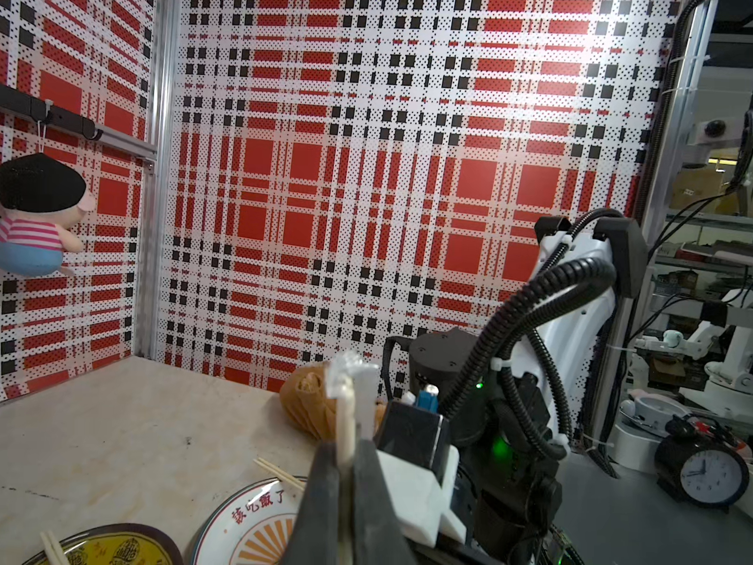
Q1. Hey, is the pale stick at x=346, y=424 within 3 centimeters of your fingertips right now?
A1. yes

